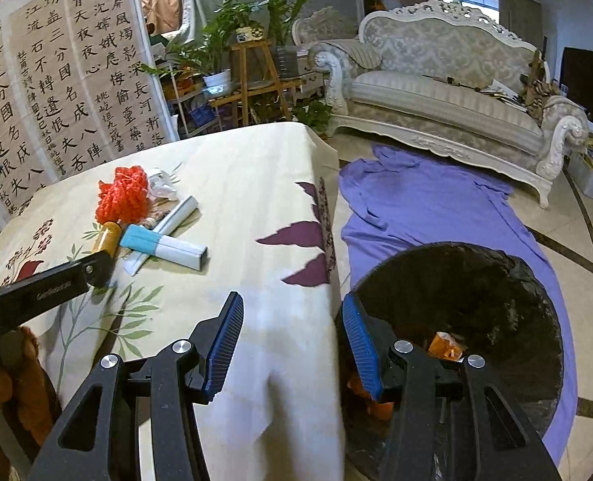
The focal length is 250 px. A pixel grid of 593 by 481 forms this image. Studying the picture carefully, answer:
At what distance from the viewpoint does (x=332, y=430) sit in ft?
0.332

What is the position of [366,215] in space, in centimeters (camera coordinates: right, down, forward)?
(31.5, -11.2, 111.2)

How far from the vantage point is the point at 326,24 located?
2.489 meters

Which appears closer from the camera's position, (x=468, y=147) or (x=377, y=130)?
(x=468, y=147)

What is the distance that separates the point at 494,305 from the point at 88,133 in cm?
135.9

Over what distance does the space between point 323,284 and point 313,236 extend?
0.044 metres

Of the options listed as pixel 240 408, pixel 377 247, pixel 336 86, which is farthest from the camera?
pixel 336 86

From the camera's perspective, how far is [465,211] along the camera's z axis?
41.35 inches

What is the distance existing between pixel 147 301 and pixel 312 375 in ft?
0.432

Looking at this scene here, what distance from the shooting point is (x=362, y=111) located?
146.9cm

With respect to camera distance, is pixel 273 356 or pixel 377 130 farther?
pixel 377 130

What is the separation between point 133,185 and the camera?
223 millimetres

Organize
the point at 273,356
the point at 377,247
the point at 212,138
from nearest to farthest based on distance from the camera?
1. the point at 273,356
2. the point at 212,138
3. the point at 377,247

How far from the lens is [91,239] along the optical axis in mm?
231

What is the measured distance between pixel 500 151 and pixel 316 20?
2.859 metres

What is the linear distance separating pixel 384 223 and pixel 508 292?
0.858 m

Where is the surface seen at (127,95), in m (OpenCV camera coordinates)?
(-0.764, -0.653, 0.817)

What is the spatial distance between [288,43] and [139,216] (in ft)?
4.908

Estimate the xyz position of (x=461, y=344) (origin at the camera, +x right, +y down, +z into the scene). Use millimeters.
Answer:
(242, 154, 293)

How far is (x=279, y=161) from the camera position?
28.1 cm

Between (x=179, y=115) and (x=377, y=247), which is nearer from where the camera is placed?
(x=377, y=247)

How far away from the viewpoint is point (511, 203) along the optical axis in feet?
3.481

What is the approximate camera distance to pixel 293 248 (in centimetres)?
18.7
